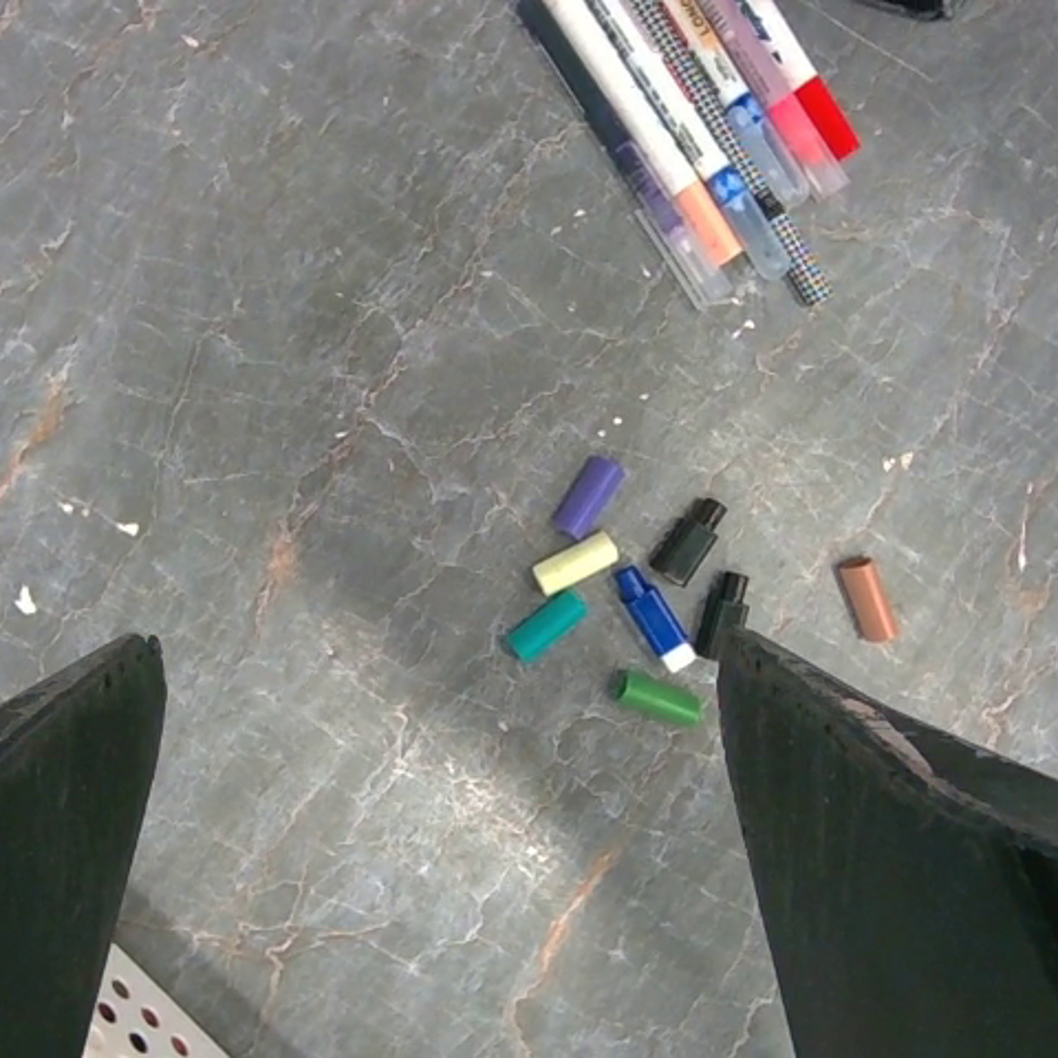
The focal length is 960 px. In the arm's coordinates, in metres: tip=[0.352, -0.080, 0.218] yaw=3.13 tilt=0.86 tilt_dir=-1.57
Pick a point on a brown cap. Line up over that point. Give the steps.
Brown cap: at (858, 574)
Spot straight below the gripper: (448, 569)
Error right in the picture ~ 0.151 m
Error up in the picture ~ -0.003 m
Picture right, in the arm's axes = (cos(yaw), sin(yaw)) = (cos(3.13), sin(3.13)) = (-1.000, 0.012)
Picture up, in the arm's axes = (-sin(yaw), cos(yaw)) = (-0.012, -1.000)
Move = error right * picture right + error up * picture up = 0.151 * (-1.000, 0.012) + (-0.003) * (-0.012, -1.000) = (-0.151, 0.005) m
New position = tip + move = (0.352, -0.080) + (-0.151, 0.005) = (0.201, -0.075) m
Distance to move = sqrt((-0.151)**2 + 0.005**2) = 0.151 m
Lined up before moving (within 0.02 m)? 0.151 >= 0.02, so no
